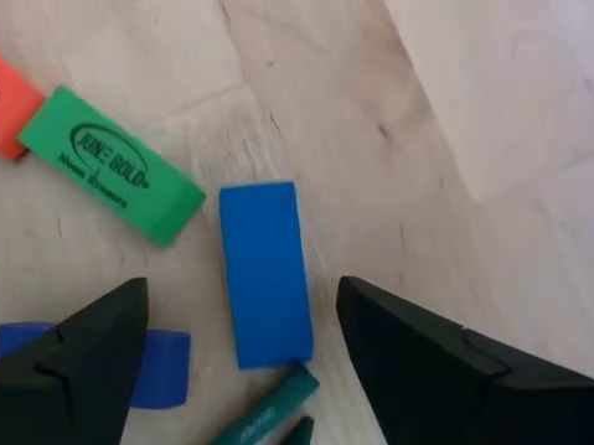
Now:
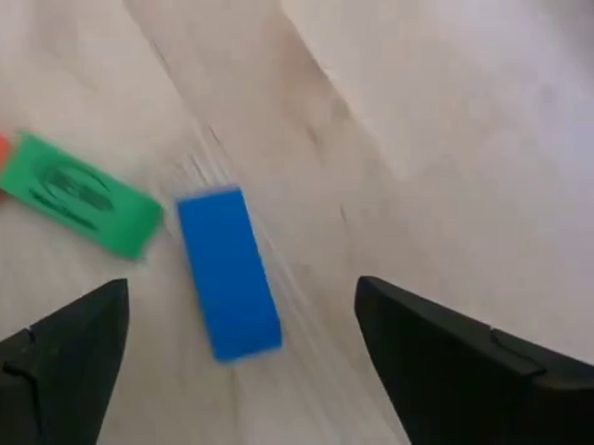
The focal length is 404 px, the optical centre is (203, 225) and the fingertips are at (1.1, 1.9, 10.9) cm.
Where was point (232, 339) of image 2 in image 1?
[258, 348]
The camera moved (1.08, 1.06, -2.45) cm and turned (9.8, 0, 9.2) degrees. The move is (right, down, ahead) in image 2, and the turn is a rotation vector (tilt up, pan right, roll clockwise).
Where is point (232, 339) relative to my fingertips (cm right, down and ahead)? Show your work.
In image 1: (258, 348)
Lens distortion: small
Without the rotation = (258, 348) rotated by (-9.8, 0, -9.2) degrees = (288, 417)
Shift in y = 417 − 339 = 78 px
Pixels from centre = 417 − 225 = 192 px
Depth = (focal length × move down − pixels from centre × move ahead) / shift = (404 × 1.06 − 192 × (-2.45)) / 78 = (428.24 − (-470.4)) / 78 = 898.64 / 78 = 11.5 cm
Right of the camera = (x − centre x) × depth / focal length = (232 − 203) × 11.5 / 404 = 0.8 cm
Down from the camera = (y − centre y) × depth / focal length = (339 − 225) × 11.5 / 404 = 3.2 cm
From the fingertips = (right, down, depth) − fingertips = (0.8, 3.2, 11.5) − (1.1, 1.9, 10.9) = (-0.3, 1.3, 0.6) cm
Between the fingers? maybe
